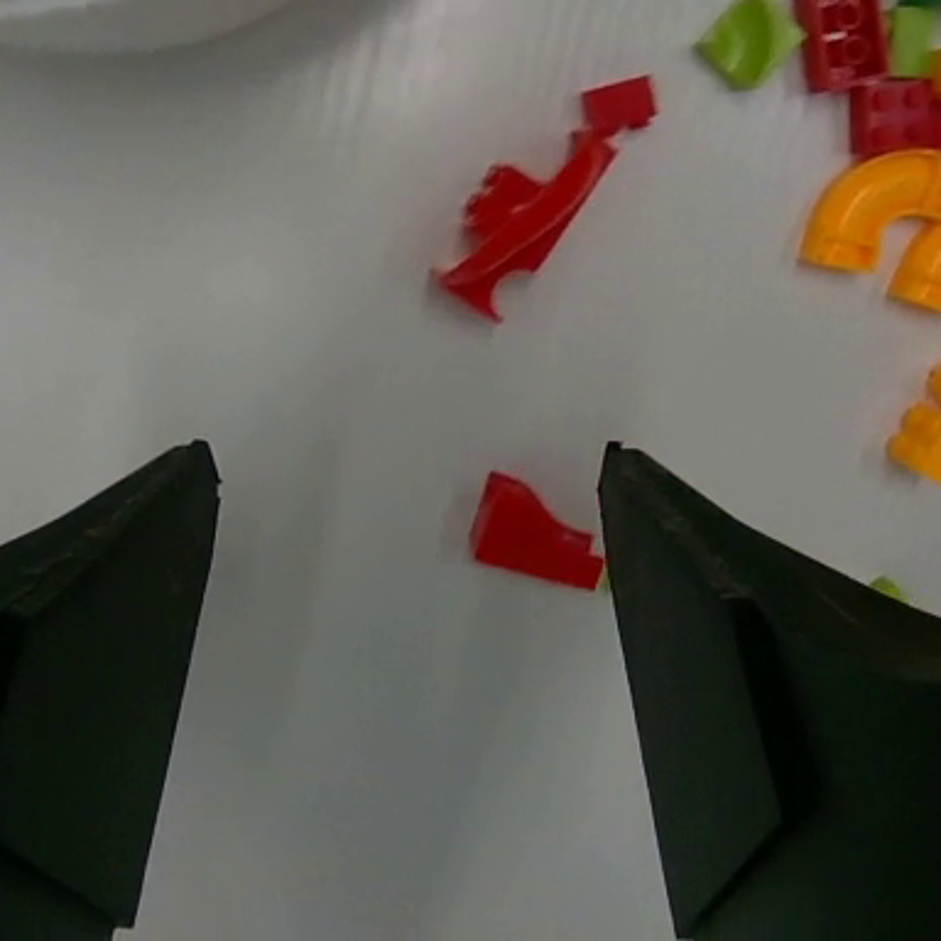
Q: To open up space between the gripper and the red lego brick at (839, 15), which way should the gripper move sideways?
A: Left.
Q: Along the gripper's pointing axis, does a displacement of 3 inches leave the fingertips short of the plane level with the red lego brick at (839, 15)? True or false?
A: True.
